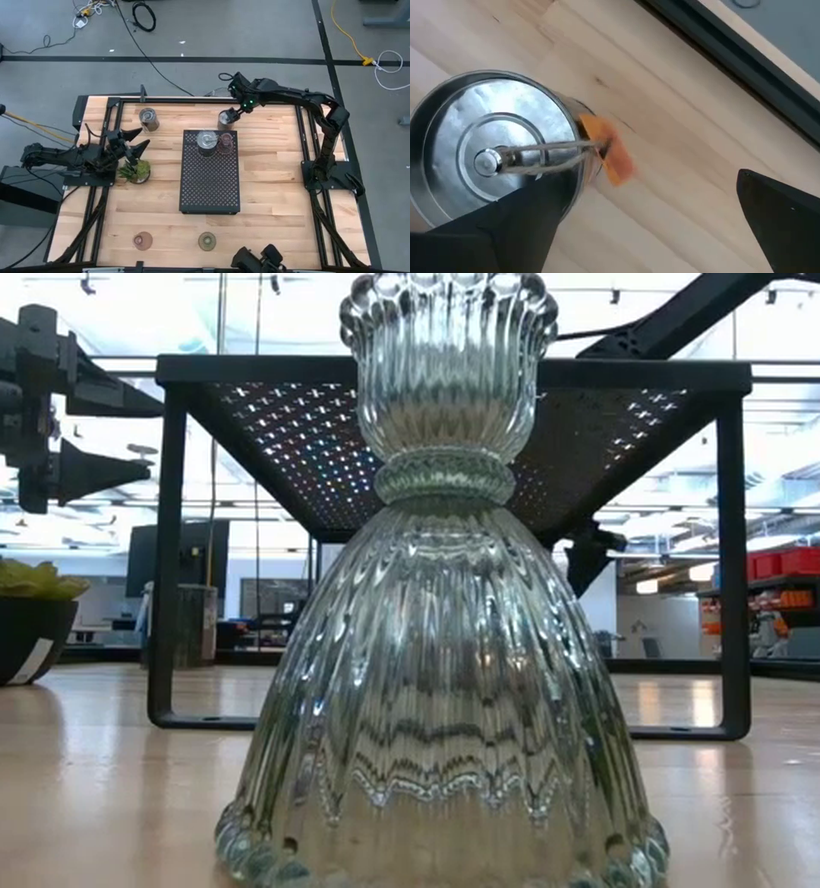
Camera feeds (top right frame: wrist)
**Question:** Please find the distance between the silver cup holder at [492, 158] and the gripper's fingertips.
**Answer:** 2.7 in

